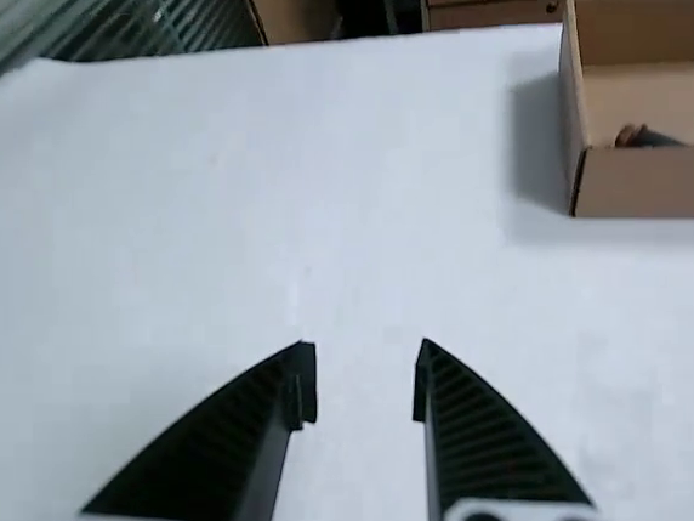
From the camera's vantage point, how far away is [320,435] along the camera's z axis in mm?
240

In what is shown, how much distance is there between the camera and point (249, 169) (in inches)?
14.51

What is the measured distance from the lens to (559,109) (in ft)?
1.16

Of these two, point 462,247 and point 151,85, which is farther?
point 151,85

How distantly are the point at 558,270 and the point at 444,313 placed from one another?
0.201 feet

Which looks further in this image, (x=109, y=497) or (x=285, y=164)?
(x=285, y=164)

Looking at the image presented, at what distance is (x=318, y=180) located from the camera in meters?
0.35

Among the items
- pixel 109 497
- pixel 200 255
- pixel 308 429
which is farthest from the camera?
pixel 200 255

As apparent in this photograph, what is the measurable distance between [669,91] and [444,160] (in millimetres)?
145

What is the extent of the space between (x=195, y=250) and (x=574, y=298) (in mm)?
210

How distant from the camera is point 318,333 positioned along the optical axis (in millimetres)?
273

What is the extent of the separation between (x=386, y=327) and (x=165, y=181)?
20.0cm

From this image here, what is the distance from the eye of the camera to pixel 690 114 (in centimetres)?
32.4

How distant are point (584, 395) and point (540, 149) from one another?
0.527ft

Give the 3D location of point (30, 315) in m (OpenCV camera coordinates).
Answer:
(-0.183, 0.032, 0.318)

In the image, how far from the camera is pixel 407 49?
17.00 inches

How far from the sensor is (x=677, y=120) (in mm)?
323

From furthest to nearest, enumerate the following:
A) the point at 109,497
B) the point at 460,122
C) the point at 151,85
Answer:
the point at 151,85
the point at 460,122
the point at 109,497

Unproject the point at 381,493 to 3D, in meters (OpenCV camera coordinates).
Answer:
(0.014, 0.094, 0.220)

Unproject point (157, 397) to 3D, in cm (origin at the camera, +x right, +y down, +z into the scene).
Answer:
(-9.2, 6.7, 26.6)

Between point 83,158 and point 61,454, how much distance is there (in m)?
0.24

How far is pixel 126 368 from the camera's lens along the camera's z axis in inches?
11.03

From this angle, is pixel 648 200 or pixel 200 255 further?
pixel 200 255
